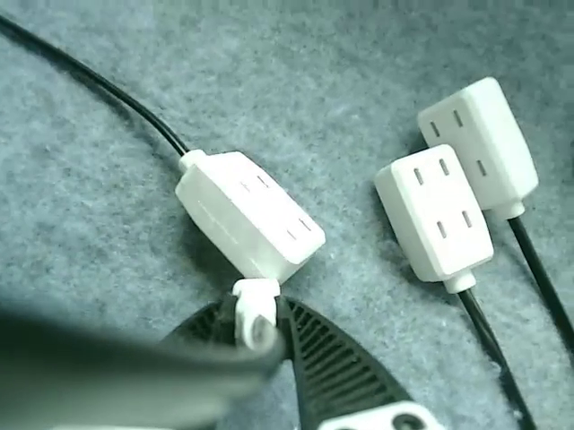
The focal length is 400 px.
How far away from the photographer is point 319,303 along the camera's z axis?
0.152 meters

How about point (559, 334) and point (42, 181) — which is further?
point (559, 334)

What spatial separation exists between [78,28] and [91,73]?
0.022 metres

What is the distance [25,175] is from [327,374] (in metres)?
0.126

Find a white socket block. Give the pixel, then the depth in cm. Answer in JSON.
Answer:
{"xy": [247, 214], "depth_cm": 12.7}

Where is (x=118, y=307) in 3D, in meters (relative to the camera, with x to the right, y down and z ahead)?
(-0.061, 0.032, 0.140)

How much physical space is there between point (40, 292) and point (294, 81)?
0.405ft

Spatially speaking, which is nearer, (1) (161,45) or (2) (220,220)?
(2) (220,220)

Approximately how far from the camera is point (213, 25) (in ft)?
0.556

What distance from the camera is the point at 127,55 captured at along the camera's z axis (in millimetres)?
160

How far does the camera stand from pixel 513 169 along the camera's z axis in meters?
0.153

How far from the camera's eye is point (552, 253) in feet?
0.572

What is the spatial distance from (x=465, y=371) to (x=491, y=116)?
9.7 cm

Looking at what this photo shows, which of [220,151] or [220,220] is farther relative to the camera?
[220,151]

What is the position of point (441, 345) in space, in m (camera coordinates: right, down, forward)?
(0.056, 0.050, 0.156)

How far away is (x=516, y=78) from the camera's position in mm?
192

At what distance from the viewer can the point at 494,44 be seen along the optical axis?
19.4cm

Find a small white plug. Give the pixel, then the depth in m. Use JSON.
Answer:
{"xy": [253, 307], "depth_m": 0.112}

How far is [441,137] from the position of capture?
6.58 inches
